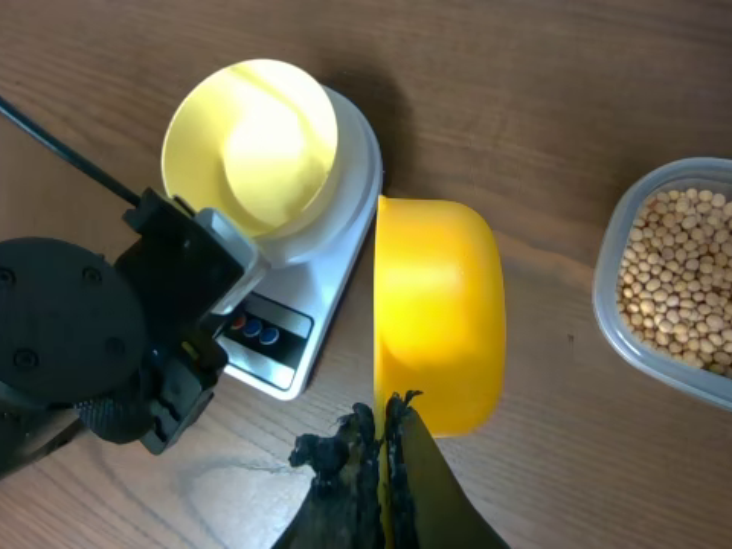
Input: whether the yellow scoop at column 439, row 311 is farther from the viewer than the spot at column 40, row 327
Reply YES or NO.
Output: NO
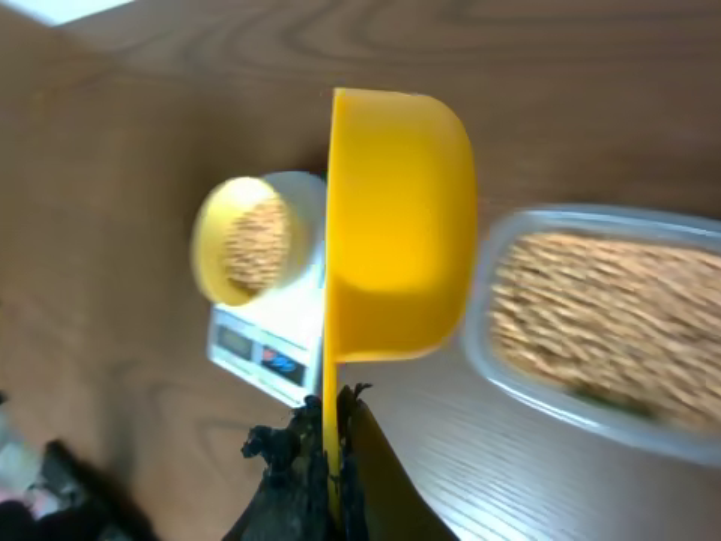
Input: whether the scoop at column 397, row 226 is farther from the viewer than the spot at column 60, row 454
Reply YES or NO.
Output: NO
